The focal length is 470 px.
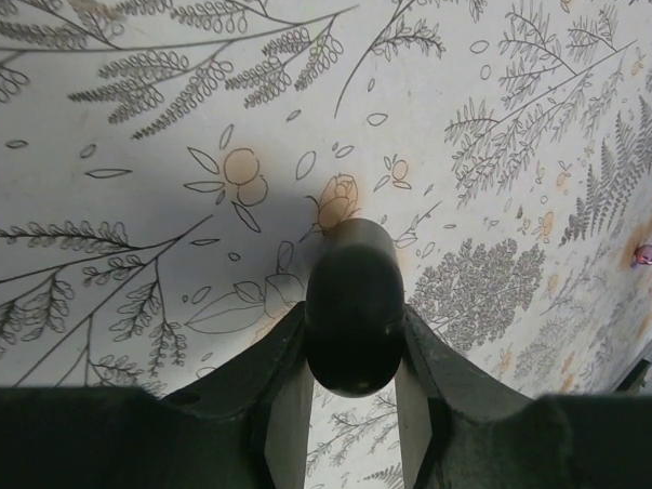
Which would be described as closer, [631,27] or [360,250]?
[360,250]

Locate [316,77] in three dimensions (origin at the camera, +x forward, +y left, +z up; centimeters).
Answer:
(13.3, 0.2, 4.7)

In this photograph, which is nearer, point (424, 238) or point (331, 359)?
point (331, 359)

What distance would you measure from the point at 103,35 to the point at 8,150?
0.030 m

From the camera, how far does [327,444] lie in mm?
201

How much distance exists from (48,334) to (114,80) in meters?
0.060

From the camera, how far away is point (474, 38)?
168 mm

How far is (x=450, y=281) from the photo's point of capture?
217mm

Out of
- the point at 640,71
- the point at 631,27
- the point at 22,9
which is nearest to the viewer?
the point at 22,9

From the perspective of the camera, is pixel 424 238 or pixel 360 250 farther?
pixel 424 238

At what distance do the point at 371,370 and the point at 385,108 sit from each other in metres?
0.090

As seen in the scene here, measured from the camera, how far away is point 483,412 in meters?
0.063

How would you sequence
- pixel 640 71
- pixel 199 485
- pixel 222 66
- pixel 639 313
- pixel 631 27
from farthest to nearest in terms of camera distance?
pixel 639 313
pixel 640 71
pixel 631 27
pixel 222 66
pixel 199 485

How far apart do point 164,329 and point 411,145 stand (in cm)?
10.2

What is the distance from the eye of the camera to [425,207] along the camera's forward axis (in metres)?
0.185

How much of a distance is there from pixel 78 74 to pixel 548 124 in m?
0.207

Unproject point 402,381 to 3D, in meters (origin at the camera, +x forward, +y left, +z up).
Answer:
(0.111, -0.019, -0.033)

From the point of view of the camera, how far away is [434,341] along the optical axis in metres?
0.104

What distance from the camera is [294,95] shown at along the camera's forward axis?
131 mm

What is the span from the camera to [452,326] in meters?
0.234

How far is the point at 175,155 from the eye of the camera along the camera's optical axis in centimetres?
11.6

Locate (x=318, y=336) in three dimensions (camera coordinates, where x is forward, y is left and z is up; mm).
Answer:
(102, 1, -20)

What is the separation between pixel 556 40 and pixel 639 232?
0.269m
